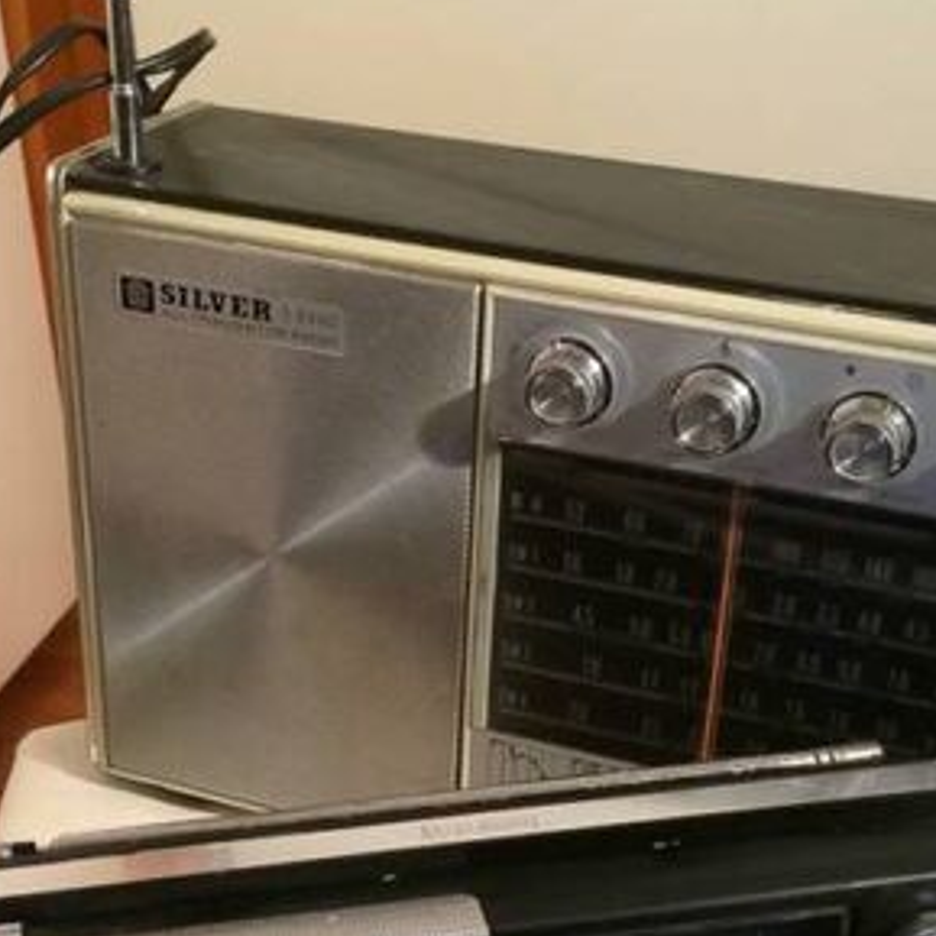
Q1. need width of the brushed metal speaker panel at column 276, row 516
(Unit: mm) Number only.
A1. 111

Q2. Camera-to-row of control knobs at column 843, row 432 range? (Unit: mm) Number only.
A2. 720

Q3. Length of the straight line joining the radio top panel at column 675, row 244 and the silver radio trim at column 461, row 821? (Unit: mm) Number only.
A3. 185

